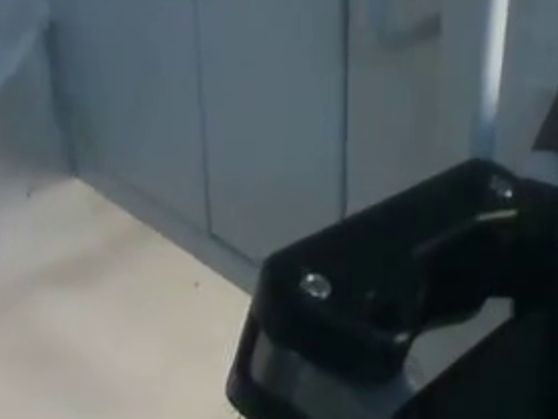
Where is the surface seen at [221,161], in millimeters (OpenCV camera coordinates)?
(-21, -18, 463)

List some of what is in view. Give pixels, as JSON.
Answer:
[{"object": "curved handle", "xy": [498, 13]}]

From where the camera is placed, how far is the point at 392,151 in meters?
0.380

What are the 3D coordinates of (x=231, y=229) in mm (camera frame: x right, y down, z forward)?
(-18, 8, 476)

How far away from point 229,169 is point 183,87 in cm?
3.4

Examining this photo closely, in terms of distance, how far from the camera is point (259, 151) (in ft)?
1.446

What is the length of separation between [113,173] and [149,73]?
0.069m

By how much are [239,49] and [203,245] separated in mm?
102

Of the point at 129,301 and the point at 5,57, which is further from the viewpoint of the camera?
the point at 129,301

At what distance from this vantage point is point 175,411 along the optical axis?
0.660 meters

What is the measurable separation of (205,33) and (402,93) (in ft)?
0.321

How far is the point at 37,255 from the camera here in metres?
0.558

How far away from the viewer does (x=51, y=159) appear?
543 millimetres

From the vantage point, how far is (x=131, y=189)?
528mm

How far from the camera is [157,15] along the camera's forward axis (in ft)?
1.503

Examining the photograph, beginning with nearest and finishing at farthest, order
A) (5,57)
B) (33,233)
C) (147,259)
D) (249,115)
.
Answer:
(249,115) < (5,57) < (33,233) < (147,259)

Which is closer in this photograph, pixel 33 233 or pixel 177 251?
pixel 33 233

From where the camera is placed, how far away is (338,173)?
0.409 m
